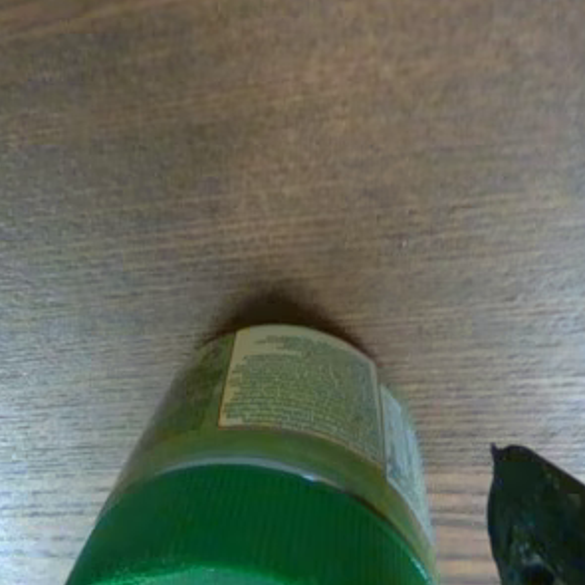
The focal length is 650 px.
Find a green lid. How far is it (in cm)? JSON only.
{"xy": [221, 534], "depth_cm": 9.4}
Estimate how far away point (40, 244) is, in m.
0.17
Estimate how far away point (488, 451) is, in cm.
16.4
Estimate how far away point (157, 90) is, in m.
0.15
